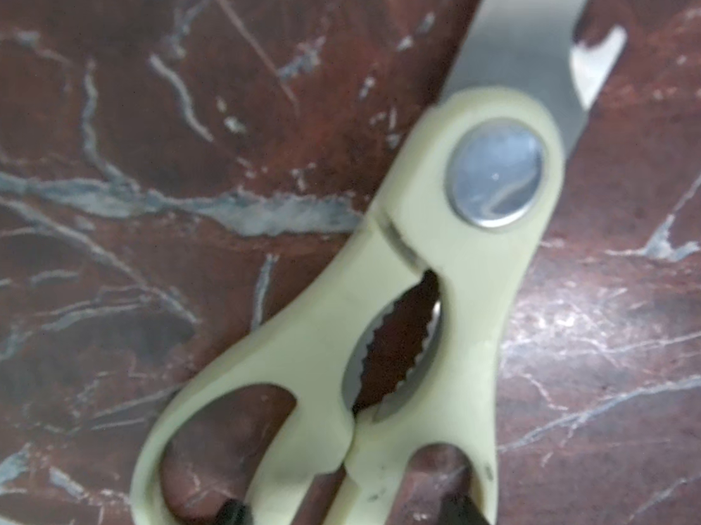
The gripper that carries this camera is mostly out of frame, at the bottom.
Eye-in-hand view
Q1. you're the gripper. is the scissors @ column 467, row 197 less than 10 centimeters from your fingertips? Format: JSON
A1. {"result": true}

